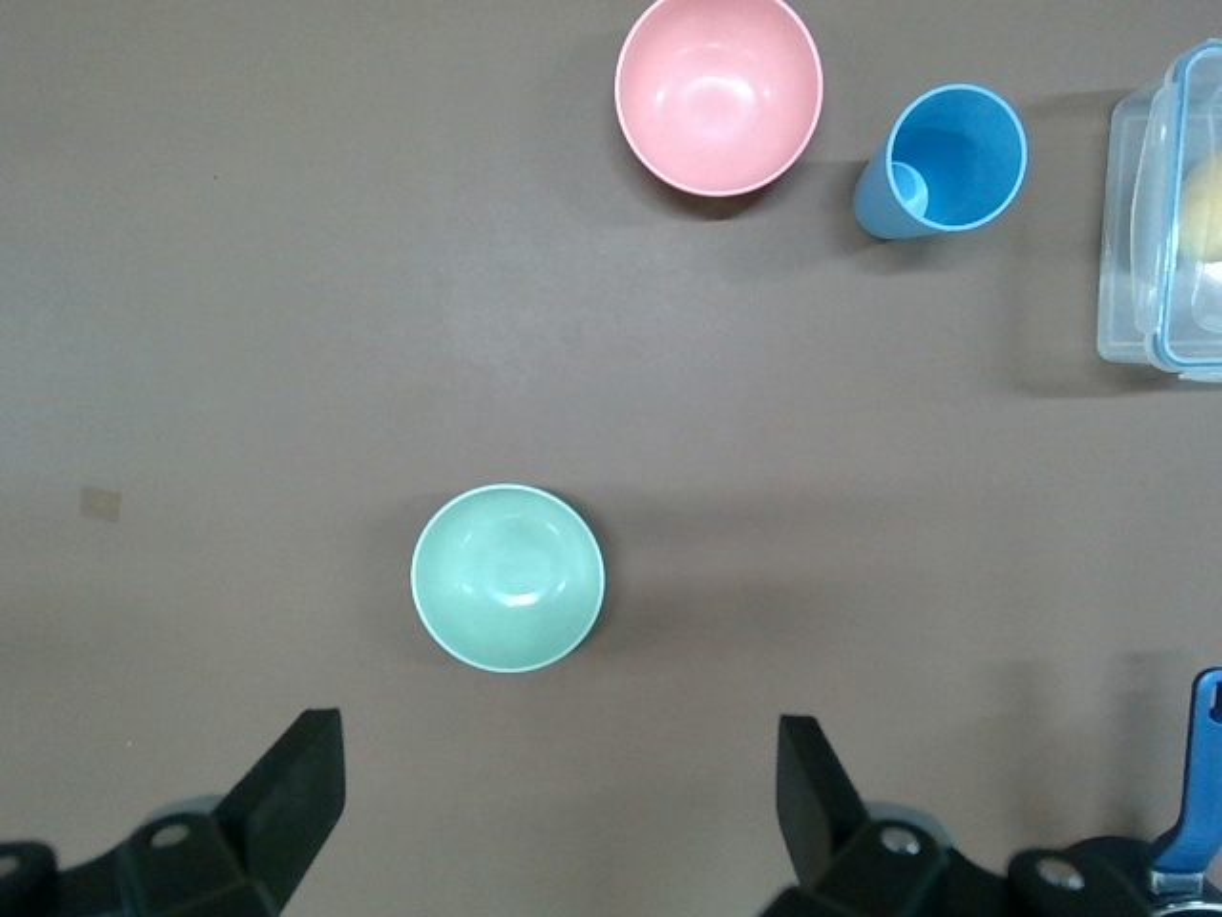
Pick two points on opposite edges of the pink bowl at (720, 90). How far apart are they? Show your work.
Actual size ≈ 13.5 cm
Edge pixels: (615, 99), (821, 99)
Apparent size = 821 − 615 = 206 px
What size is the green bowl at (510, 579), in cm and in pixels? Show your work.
Actual size ≈ 13.9 cm
Edge pixels: (411, 577), (606, 577)
Apparent size = 606 − 411 = 195 px
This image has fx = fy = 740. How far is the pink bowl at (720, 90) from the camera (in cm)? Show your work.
Distance from the camera = focal length × actual size / apparent size = 740 × 13.5 / 206 = 48.5 cm
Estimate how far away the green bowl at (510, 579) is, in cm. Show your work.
Distance from the camera = focal length × actual size / apparent size = 740 × 13.9 / 195 = 52.7 cm
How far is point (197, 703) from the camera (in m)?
0.583
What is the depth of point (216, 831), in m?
0.110
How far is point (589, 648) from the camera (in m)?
0.579
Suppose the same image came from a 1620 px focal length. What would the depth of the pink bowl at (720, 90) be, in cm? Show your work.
Distance from the camera = focal length × actual size / apparent size = 1620 × 13.5 / 206 = 106.2 cm
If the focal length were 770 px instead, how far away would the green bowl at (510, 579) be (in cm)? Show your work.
Distance from the camera = focal length × actual size / apparent size = 770 × 13.9 / 195 = 54.9 cm
